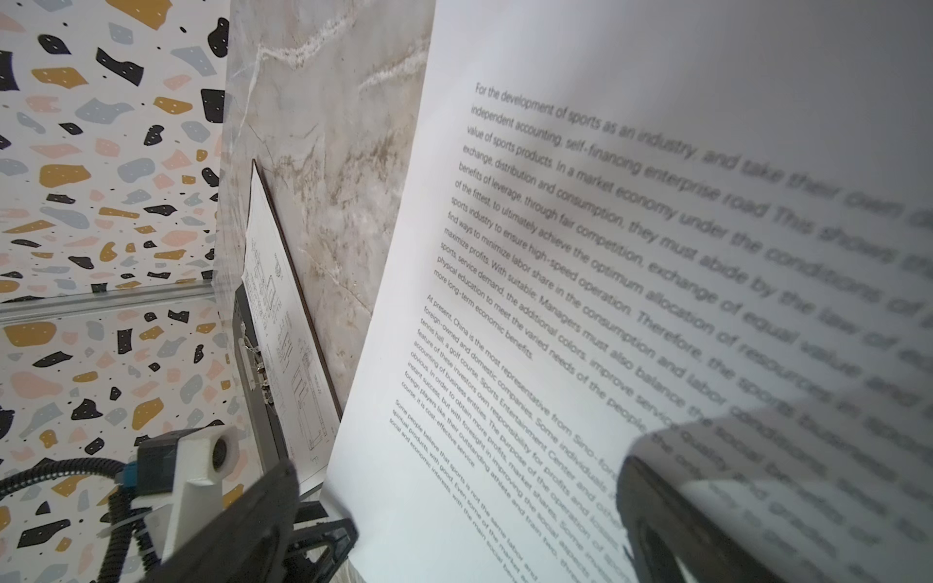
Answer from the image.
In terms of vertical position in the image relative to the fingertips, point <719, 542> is further down.
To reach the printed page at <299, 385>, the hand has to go left.
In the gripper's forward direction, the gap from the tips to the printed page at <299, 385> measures 0.195 metres.
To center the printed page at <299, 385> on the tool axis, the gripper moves 0.161 metres to the left and 0.145 metres down.
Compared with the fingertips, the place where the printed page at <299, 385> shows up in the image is higher.
